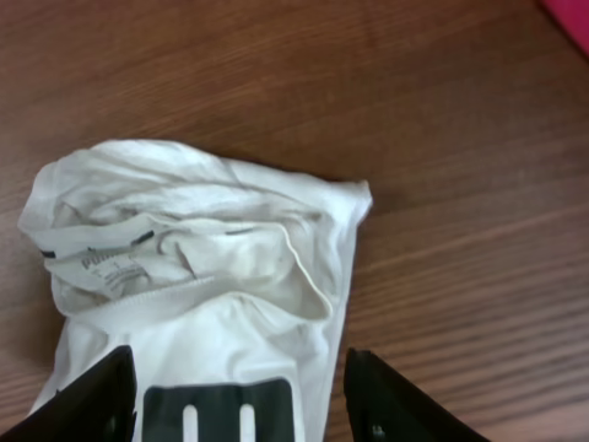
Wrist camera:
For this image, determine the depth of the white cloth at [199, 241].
Approx. 21.6 centimeters.
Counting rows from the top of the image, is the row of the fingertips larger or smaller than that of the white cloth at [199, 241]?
Larger.
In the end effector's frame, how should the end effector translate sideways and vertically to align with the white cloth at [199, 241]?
2.8 centimeters to the left, 2.9 centimeters down.
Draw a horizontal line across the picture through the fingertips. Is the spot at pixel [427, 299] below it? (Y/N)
N.
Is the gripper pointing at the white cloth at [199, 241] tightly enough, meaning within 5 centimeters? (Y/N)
Y.
